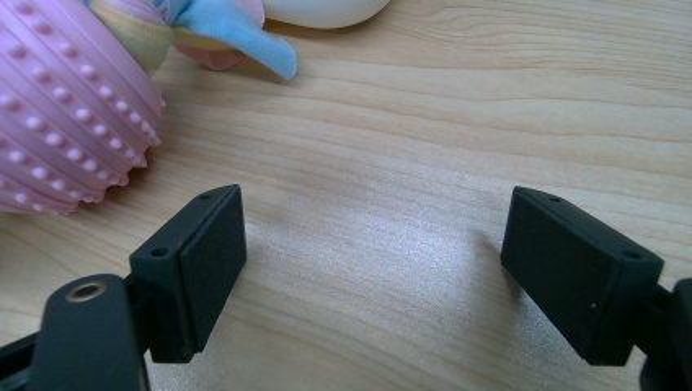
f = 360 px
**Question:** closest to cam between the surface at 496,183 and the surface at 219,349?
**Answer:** the surface at 219,349

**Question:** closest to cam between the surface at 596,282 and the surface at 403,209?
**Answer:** the surface at 596,282

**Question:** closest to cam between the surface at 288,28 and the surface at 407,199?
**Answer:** the surface at 407,199

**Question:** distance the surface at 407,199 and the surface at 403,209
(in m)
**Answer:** 0.004 meters

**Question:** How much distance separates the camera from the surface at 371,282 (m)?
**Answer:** 0.098 meters

